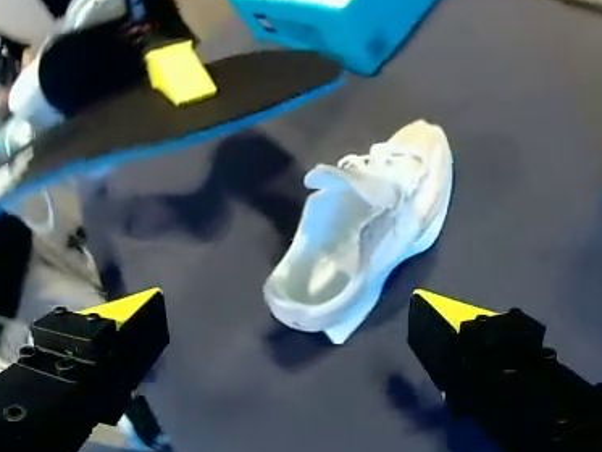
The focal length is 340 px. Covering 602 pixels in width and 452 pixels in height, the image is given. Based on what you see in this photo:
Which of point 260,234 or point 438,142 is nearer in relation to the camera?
point 438,142

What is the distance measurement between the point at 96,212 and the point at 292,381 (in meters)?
0.655

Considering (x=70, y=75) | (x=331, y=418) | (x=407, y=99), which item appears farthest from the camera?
(x=407, y=99)

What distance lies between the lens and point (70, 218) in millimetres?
1954

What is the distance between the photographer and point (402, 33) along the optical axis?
49.6 cm

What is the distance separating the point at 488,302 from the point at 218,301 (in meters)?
0.360

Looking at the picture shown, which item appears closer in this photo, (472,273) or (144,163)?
(472,273)

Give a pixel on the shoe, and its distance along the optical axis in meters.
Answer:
[372, 218], 0.304 meters

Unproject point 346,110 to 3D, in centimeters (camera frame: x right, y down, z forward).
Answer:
(7.3, -18.0, 51.1)

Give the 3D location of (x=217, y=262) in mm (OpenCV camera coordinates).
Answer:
(-128, 58, 513)

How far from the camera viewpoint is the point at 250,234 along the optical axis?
505 mm

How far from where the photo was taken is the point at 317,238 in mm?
366

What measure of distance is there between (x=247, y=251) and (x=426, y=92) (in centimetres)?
35.6

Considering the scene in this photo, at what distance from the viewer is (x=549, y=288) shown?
29.7 cm

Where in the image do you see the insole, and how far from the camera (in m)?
(186,113), 0.142 m

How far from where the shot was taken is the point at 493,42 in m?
0.425

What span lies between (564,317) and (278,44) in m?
0.705

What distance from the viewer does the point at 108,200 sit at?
738mm

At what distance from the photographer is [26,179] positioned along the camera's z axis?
11.5 centimetres
